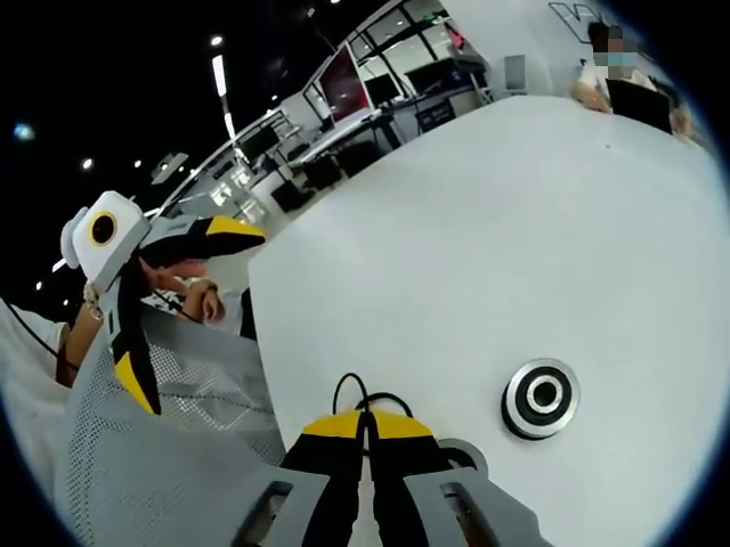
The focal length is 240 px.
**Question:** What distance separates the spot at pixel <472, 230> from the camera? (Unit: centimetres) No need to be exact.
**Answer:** 22 cm

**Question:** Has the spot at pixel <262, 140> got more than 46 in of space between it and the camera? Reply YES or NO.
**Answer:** YES

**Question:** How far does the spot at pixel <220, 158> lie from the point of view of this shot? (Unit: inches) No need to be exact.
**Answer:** 141 in

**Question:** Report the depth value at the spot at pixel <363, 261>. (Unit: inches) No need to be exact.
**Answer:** 11 in

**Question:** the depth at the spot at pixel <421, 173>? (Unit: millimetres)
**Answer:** 373 mm

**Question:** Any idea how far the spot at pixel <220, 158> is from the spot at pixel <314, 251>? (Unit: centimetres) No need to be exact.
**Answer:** 499 cm

